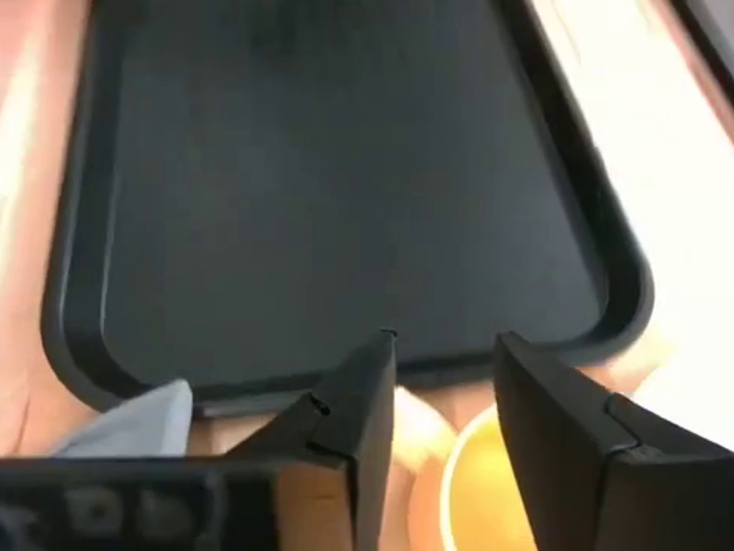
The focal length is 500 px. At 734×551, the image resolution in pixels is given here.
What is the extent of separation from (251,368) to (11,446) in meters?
0.12

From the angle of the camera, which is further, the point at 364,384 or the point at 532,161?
the point at 532,161

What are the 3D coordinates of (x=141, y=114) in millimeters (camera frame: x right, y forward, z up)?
(-153, 351, 110)

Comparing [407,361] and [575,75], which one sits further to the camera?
[575,75]

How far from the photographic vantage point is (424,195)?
13.48 inches

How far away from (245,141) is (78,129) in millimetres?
100

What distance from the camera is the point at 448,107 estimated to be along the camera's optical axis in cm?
38.2

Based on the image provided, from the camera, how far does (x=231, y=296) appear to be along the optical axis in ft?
0.98

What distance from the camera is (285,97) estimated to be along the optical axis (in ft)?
1.22

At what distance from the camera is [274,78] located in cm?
37.8

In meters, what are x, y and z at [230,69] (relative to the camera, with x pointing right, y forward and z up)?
(-0.101, 0.377, 0.153)

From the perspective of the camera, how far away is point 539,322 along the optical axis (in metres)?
0.31

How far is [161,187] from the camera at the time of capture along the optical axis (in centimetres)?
32.6

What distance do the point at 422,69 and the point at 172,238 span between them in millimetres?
234

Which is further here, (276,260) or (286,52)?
(286,52)

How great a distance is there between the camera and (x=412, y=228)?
0.33 meters

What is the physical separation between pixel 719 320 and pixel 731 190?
0.13 meters

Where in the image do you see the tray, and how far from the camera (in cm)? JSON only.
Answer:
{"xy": [349, 184], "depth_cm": 34.2}
